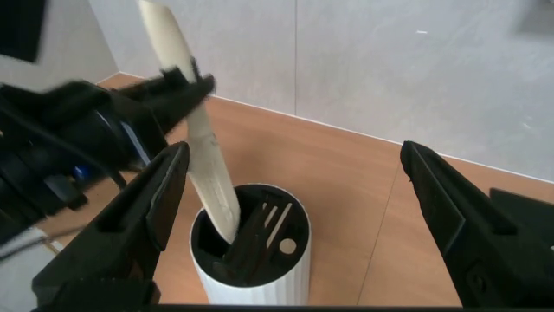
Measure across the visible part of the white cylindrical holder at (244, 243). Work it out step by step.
Physical span ≈ 14.3 cm
Opposite edges: (190, 243), (310, 245)
Span in pixels = √((310 − 190)² + (245 − 243)²) = 120 px
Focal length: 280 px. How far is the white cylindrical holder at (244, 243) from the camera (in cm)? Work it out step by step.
Distance = focal length × physical span ÷ span in pixels = 280 × 14.3 ÷ 120 = 33.4 cm
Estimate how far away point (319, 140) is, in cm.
80.1
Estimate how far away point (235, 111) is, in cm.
92.8
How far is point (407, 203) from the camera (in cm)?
62.5
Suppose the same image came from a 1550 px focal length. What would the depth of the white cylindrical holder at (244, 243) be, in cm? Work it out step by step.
Distance = focal length × physical span ÷ span in pixels = 1550 × 14.3 ÷ 120 = 184.7 cm
